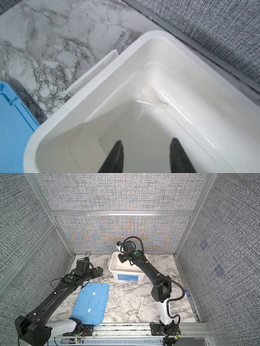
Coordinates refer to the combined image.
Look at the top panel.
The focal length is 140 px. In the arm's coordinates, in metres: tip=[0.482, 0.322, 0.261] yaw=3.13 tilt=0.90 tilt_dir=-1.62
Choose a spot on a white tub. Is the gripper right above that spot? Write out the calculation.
White tub: at (30, 143)
Going straight down, the gripper lands at: (138, 141)
Gap right in the image ≈ -0.122 m
Gap up in the image ≈ 0.002 m
Image right, in the arm's axes = (cos(yaw), sin(yaw)) = (cos(3.13), sin(3.13)) = (-1.000, 0.012)
Image up, in the arm's axes = (-sin(yaw), cos(yaw)) = (-0.012, -1.000)
Move = gap right × image right + gap up × image up = -0.122 × (-1.000, 0.012) + 0.002 × (-0.012, -1.000) = (0.122, -0.003) m
New position = tip + move = (0.482, 0.322) + (0.122, -0.003) = (0.604, 0.319) m
Length of the move = √(0.122² + (-0.003)²) = 0.122 m
Lined up (within 0.02 m)? 0.122 ≥ 0.02, so no
